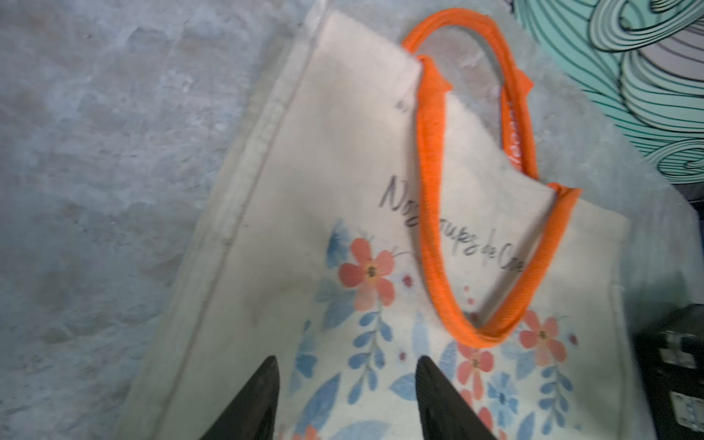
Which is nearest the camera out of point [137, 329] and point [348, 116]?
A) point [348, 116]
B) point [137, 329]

B)

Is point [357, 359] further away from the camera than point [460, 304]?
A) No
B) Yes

A)

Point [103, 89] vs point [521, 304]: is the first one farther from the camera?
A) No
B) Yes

A)

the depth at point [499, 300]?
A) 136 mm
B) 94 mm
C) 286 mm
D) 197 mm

D)

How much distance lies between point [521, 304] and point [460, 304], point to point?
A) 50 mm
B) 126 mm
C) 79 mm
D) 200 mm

A)

